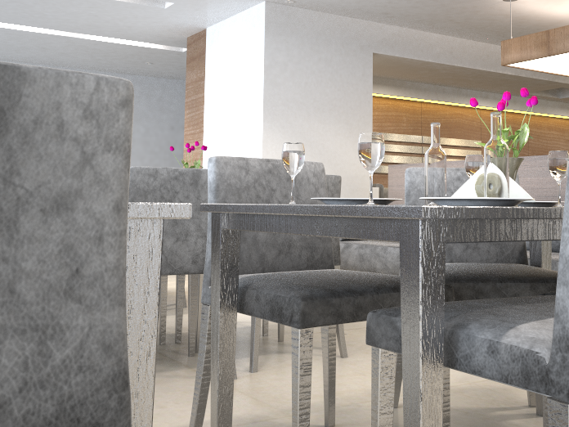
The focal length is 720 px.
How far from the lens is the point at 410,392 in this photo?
110 centimetres

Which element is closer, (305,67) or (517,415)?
(517,415)

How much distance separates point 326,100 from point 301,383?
5.56 metres

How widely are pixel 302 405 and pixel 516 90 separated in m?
8.60

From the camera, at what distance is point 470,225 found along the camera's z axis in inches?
45.5

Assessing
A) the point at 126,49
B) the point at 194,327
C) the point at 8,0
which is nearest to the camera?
the point at 194,327

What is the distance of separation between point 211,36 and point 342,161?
197 centimetres

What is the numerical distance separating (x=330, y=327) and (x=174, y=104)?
9211 millimetres

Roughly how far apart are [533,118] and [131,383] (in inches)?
402

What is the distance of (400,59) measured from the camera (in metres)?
7.46

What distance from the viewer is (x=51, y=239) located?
2.32 feet

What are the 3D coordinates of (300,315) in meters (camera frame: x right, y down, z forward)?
(0.03, 0.21, 1.51)

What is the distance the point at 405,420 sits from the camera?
3.65 ft

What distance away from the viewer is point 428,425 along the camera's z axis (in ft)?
3.58

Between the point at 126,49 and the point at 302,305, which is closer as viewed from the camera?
the point at 302,305

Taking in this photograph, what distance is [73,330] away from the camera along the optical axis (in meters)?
0.73

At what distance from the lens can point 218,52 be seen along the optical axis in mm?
7349

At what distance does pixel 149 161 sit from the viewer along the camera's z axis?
10.7 meters

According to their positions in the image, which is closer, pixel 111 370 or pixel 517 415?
pixel 111 370

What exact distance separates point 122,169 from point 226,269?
0.95 meters

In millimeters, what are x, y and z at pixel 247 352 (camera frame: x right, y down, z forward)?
(-157, 591, 3213)

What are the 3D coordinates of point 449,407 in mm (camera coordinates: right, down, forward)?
(399, 466, 1786)

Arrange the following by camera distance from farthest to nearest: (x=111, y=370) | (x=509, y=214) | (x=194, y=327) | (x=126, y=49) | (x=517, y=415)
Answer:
(x=126, y=49) → (x=194, y=327) → (x=517, y=415) → (x=509, y=214) → (x=111, y=370)
